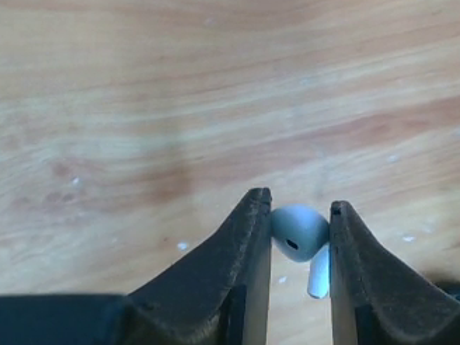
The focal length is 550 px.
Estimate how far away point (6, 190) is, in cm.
21.3
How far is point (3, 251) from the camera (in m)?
0.21
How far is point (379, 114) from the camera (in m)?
0.26
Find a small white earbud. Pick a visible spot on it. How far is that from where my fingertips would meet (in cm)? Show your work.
Where the fingertips would meet: at (299, 209), depth ≈ 14.9 cm
Small white earbud: at (300, 230), depth ≈ 13.8 cm
Forward = object depth - fingertip depth = 13.8 - 14.9 = -1.1 cm
Right of the fingertips ≈ 0.0 cm
Down from the fingertips ≈ 0.4 cm
Straight-line distance = √(forward² + right² + down²) = √((-1.1)² + 0.0² + 0.4²) = 1.2 cm
